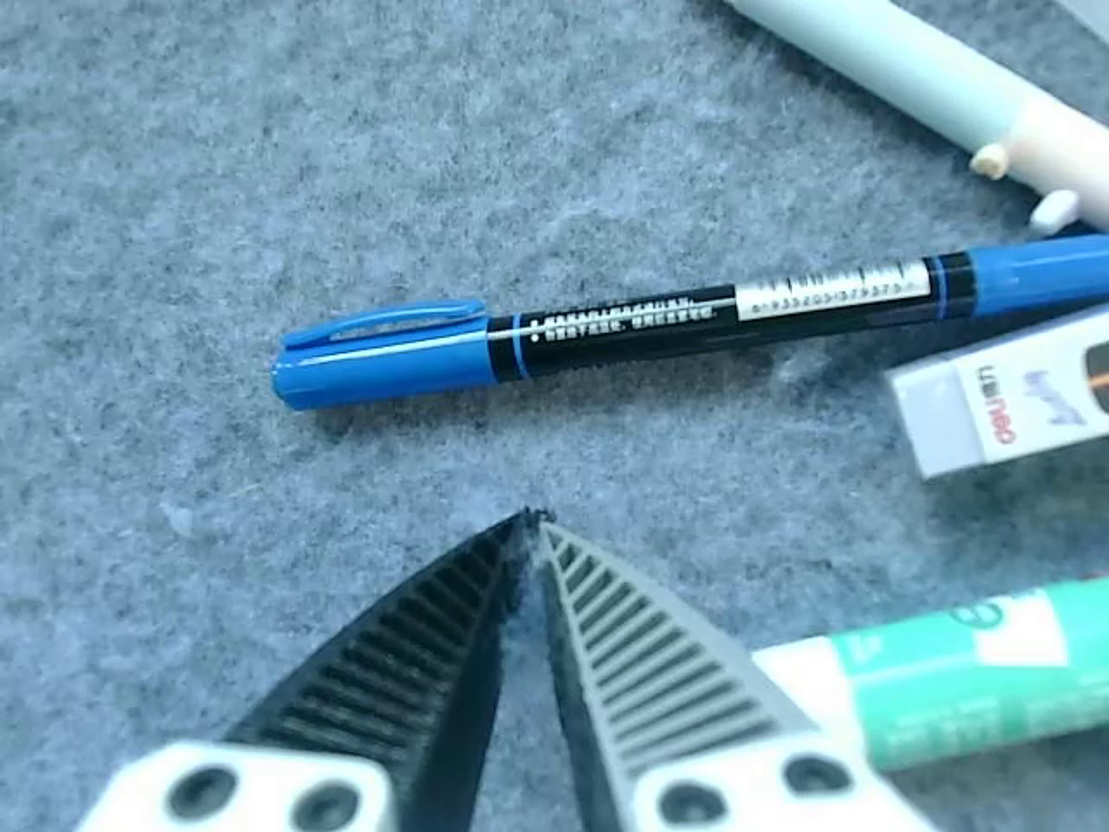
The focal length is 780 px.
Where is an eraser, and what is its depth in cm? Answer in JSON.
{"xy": [1004, 411], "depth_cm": 11.2}
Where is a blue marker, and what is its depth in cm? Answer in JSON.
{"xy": [692, 319], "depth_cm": 12.6}
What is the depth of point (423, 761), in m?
0.080
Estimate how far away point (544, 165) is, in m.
0.141
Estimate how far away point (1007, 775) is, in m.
0.120
